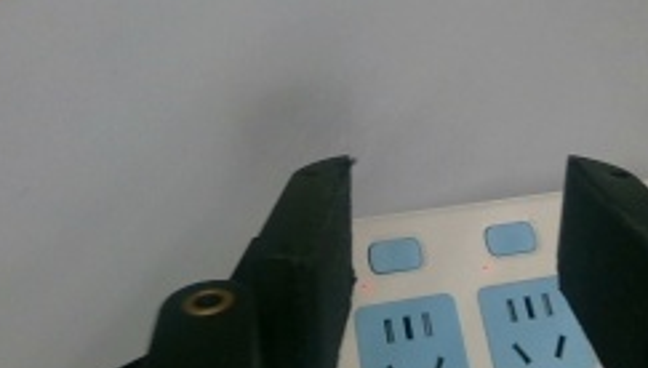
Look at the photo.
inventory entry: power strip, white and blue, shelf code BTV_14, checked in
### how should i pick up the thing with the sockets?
grip its sides, keep the slots clear

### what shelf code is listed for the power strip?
BTV_14

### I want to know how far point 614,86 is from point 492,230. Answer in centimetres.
about 11.5 centimetres

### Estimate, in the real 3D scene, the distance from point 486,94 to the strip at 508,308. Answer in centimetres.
about 10.9 centimetres

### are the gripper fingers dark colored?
yes, they are

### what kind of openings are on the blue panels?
they have narrow dark slots, some upright and some slanted.

